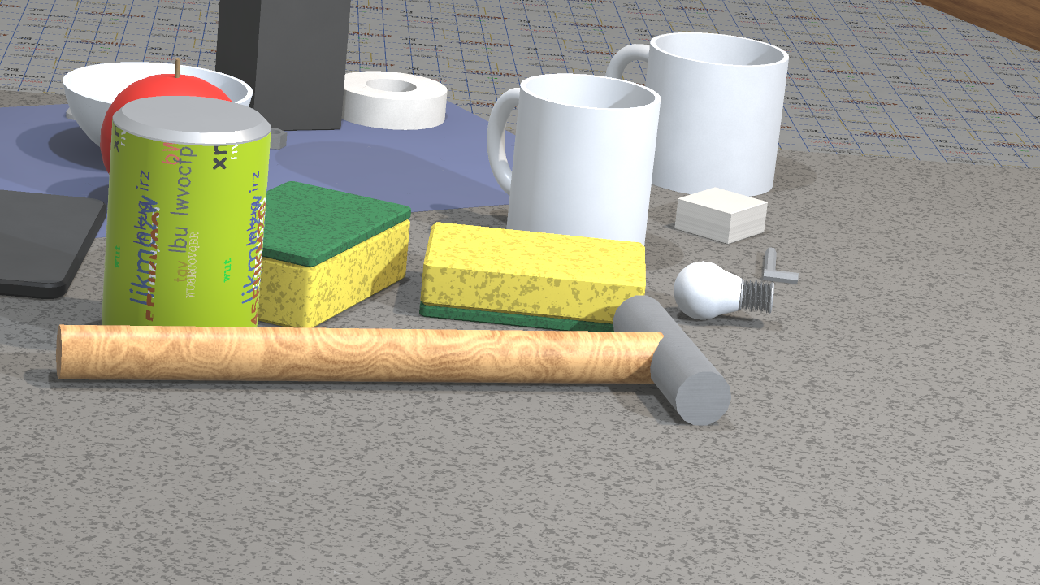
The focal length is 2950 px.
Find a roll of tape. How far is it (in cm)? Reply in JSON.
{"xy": [393, 101], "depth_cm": 181.3}
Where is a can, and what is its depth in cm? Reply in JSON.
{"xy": [185, 213], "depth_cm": 135.9}
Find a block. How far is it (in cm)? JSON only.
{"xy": [721, 215], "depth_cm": 164.8}
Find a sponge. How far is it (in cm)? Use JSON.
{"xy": [327, 252], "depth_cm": 143.7}
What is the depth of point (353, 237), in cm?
146.3
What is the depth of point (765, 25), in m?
5.133
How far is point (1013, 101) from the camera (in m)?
4.764
